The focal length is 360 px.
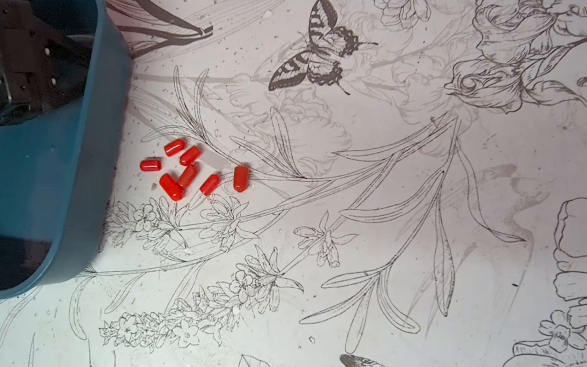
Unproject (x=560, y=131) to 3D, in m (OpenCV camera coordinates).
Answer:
(0.184, -0.033, 0.281)

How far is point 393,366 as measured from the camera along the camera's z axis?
25.5 centimetres

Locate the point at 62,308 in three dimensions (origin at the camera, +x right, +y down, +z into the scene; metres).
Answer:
(-0.200, 0.101, 0.286)

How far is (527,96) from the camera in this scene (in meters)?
0.289

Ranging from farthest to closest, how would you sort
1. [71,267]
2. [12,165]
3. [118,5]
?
[118,5] > [12,165] > [71,267]

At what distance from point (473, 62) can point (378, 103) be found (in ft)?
0.243

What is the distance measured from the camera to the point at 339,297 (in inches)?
10.58

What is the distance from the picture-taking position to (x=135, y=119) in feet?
1.045

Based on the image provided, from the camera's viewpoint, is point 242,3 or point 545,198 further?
point 242,3

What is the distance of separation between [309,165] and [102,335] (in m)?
0.214

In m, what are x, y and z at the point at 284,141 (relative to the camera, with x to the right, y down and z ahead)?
(-0.009, -0.032, 0.300)

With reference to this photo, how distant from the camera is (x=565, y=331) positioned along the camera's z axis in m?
0.252

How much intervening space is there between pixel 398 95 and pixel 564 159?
0.388 ft

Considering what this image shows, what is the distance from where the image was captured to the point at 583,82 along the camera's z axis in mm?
287

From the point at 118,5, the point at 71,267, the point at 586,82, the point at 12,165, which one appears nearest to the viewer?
the point at 71,267

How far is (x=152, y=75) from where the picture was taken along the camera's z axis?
0.327 metres

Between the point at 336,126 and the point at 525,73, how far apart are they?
13.9 centimetres

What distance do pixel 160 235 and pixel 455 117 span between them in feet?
0.814

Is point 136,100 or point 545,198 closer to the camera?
point 545,198

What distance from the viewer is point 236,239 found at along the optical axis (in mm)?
285

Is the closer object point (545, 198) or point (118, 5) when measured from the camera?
point (545, 198)

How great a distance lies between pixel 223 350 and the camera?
267 millimetres

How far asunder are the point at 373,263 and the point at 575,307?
126 millimetres
